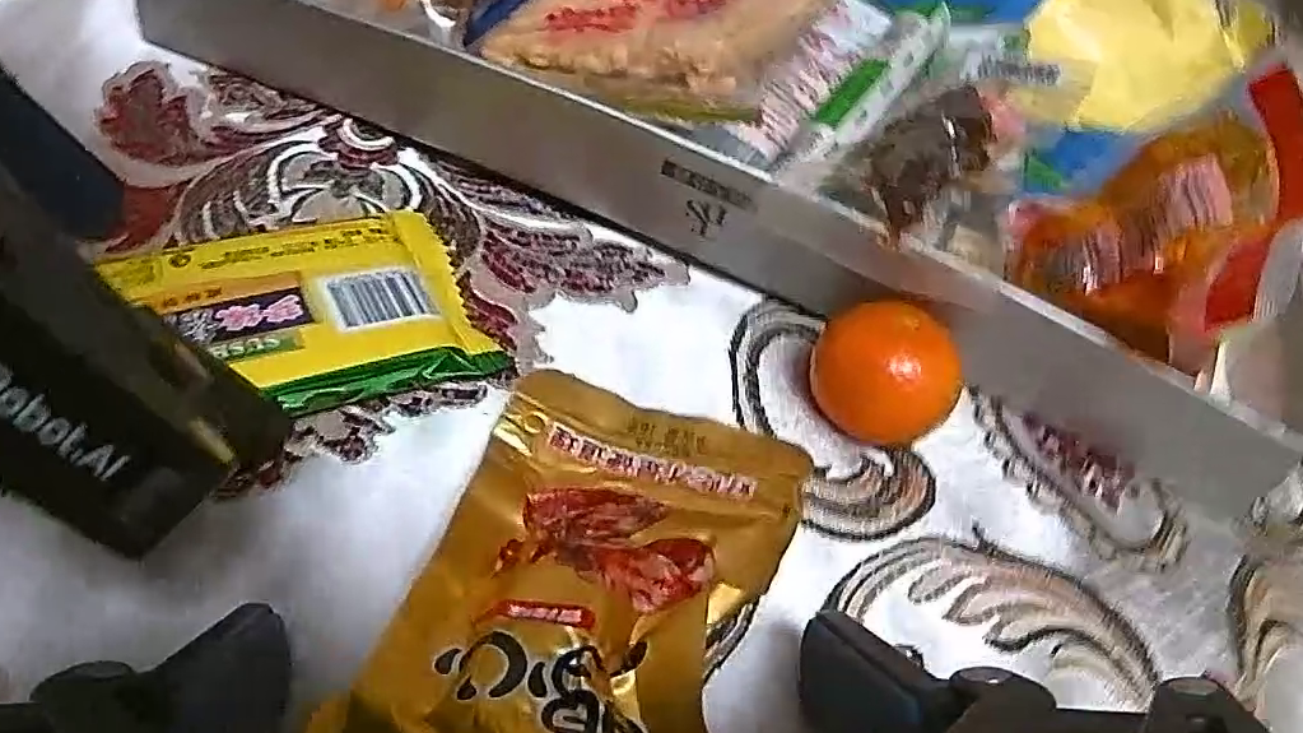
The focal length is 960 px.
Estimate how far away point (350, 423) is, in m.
0.189
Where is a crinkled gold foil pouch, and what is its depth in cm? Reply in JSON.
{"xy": [567, 629], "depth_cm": 14.0}
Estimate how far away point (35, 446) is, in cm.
9.7
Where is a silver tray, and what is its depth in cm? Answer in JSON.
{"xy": [484, 131], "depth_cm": 23.4}
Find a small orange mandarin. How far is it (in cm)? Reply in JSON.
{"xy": [888, 370], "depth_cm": 19.4}
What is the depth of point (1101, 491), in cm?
19.9
